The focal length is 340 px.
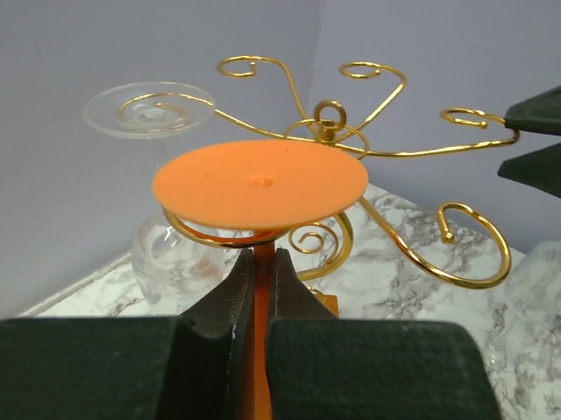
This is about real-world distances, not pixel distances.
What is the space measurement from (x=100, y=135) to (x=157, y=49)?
13.5cm

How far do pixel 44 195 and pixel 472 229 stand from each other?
71.6 cm

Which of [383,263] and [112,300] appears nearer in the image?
[112,300]

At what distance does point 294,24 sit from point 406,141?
1.052 ft

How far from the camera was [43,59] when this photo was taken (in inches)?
13.92

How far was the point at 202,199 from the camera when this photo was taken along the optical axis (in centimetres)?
11.0

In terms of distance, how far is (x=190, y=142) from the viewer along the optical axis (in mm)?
575

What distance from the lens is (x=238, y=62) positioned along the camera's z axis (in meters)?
0.578

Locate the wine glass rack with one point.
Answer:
(329, 131)

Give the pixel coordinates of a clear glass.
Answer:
[149, 110]

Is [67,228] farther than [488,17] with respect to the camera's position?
No

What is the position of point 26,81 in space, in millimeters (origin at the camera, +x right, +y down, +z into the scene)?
(-265, -137, 351)

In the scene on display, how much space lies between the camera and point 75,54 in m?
0.375

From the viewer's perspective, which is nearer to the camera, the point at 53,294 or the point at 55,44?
the point at 55,44

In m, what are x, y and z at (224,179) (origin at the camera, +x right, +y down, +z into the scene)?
(-0.020, -0.012, 0.118)

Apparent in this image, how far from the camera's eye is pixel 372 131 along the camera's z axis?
0.754 m

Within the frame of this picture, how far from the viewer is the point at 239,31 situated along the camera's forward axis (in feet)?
1.793

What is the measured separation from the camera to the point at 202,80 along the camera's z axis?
53.3cm

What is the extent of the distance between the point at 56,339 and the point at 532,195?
74.4 centimetres
